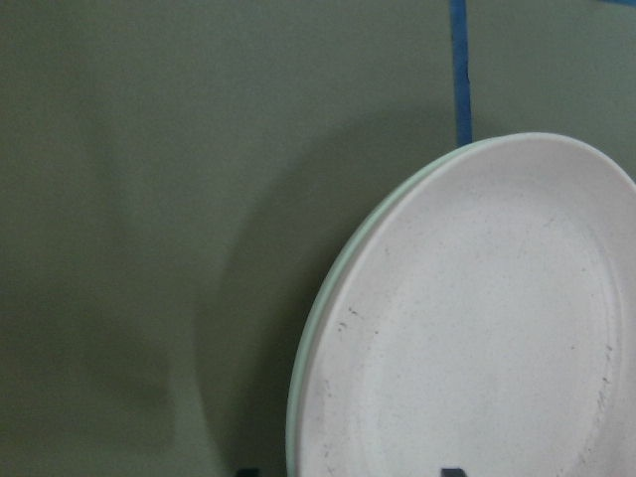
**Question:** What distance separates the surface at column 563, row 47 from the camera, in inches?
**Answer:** Approximately 9.7 inches

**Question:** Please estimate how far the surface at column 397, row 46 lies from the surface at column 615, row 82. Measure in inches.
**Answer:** Approximately 6.1 inches

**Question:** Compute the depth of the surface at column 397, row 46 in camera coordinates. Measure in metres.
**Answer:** Approximately 0.200 metres

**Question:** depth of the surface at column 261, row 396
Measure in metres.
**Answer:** Approximately 0.183 metres

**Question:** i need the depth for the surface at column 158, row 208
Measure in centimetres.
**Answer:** Approximately 16.1 centimetres

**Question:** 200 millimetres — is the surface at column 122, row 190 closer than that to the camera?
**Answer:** Yep

